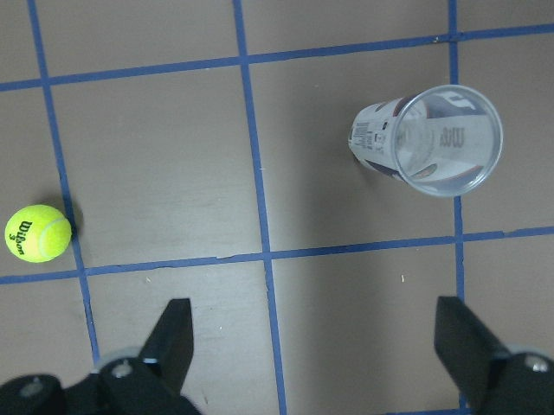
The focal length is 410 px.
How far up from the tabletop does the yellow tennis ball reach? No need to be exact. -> ~62 mm.
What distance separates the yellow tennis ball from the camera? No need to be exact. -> ~444 mm.
